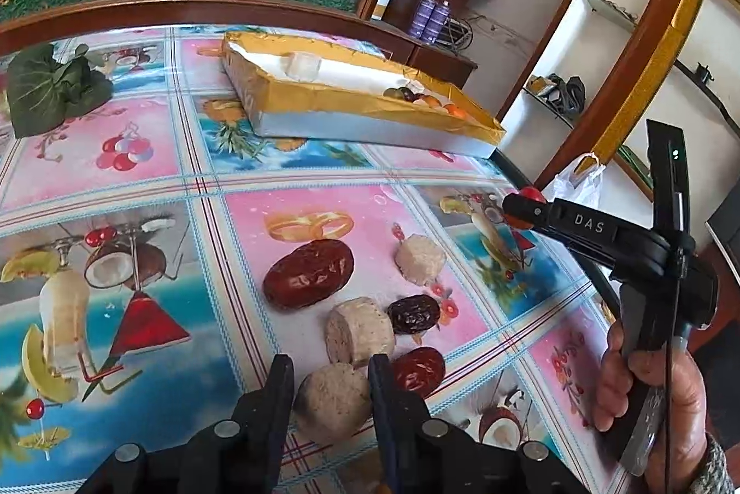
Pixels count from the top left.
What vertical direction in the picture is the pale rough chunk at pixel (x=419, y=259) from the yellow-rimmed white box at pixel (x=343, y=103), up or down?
down
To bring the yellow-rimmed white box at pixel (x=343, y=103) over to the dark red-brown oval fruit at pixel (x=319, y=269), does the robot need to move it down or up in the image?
down
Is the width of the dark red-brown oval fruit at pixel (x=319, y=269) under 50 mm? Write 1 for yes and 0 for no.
1
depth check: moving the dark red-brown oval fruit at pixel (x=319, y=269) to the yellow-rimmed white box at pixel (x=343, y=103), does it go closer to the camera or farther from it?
farther
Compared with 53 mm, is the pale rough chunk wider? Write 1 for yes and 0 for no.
0
